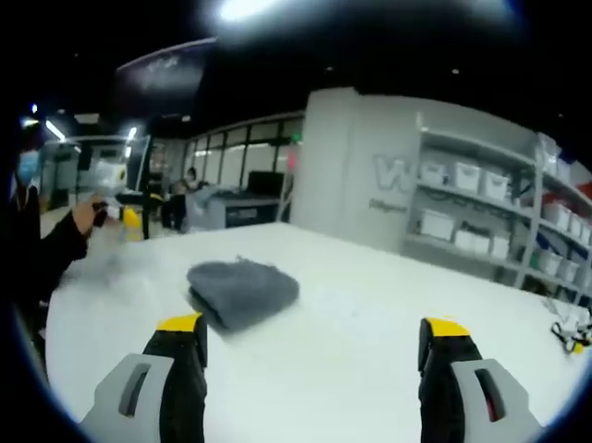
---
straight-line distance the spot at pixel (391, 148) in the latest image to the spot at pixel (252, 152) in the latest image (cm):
300
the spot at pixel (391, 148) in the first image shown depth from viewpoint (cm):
227
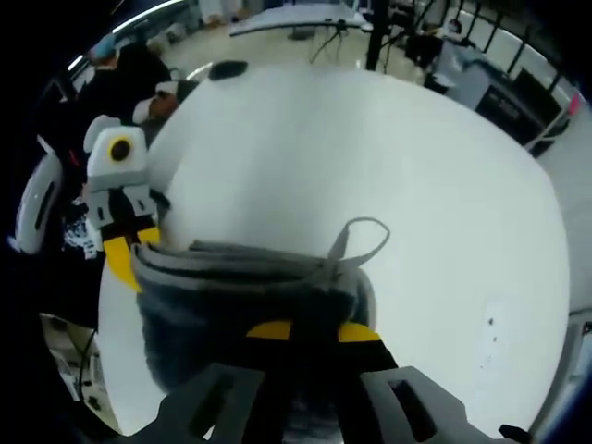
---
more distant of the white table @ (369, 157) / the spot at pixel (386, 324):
white table @ (369, 157)
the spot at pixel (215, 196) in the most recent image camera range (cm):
21
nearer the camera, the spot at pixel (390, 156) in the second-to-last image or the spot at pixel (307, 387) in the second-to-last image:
spot at pixel (307, 387) in the second-to-last image
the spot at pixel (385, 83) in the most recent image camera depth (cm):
30
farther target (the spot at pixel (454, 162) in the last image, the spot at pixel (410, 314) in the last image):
spot at pixel (454, 162) in the last image
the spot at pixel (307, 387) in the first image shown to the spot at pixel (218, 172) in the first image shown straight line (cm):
530
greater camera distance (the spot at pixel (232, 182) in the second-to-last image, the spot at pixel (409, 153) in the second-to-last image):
spot at pixel (232, 182) in the second-to-last image
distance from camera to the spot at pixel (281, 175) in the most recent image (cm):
22
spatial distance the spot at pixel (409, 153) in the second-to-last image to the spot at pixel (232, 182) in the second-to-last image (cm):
385
